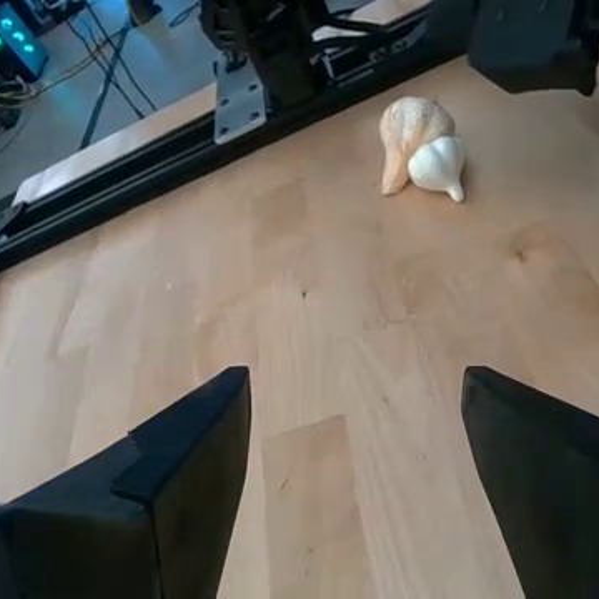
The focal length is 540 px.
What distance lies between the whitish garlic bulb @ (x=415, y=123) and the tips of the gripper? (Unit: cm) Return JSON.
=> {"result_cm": 27}
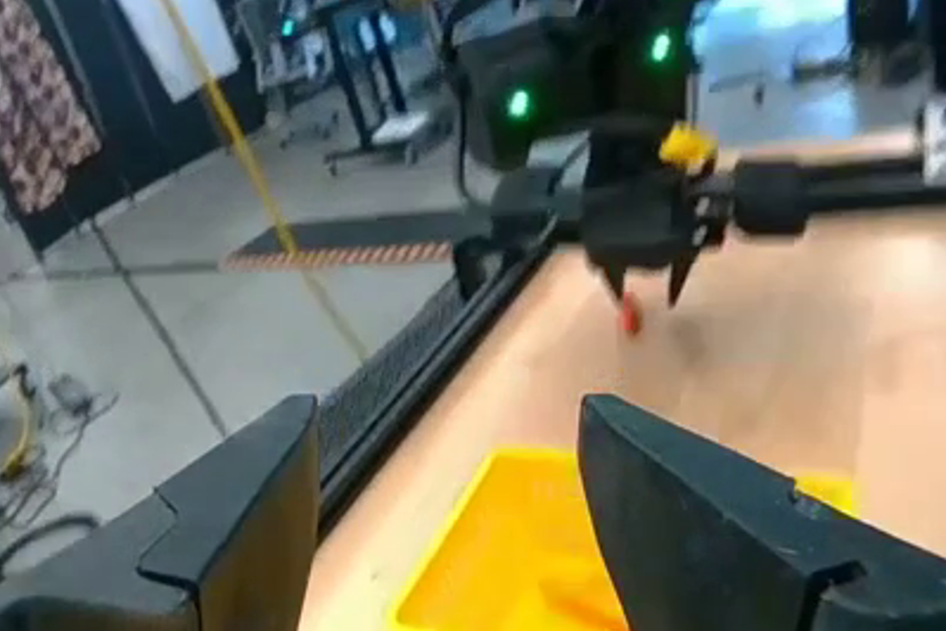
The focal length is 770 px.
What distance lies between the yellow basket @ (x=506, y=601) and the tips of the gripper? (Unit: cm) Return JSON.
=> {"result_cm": 26}
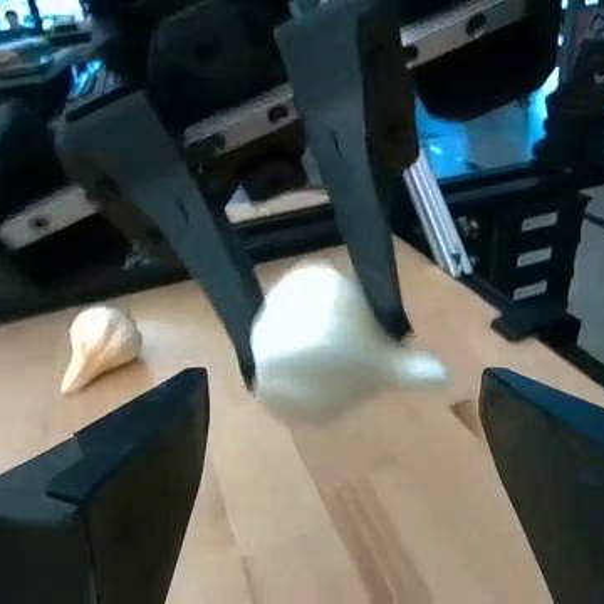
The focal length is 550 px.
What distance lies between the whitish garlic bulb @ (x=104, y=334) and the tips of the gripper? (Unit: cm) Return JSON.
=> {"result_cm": 29}
